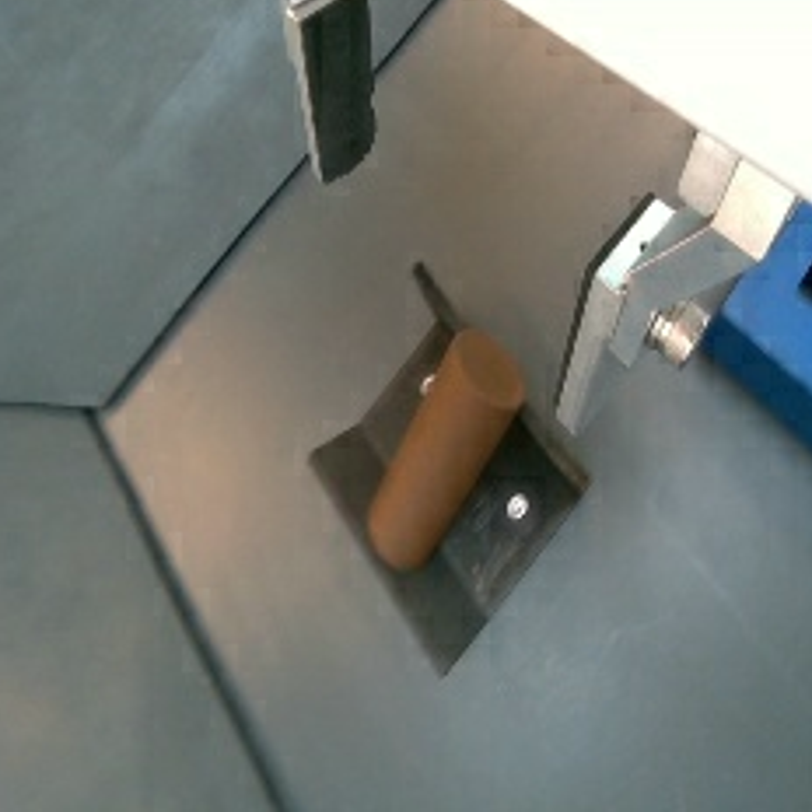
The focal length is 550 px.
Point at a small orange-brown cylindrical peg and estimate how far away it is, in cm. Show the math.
Location: (456, 428)
Opposite edges: (406, 434), (481, 471)
Size in pixels = sqrt((481 - 406)^2 + (471 - 434)^2) = 84 px
Physical size: about 4.0 cm
Distance from the camera = focal length * physical size / size in pixels = 550 * 4.0 / 84 = 26.2 cm
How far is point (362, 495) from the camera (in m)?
0.320
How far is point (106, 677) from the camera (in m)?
0.317
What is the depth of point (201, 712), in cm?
32.6
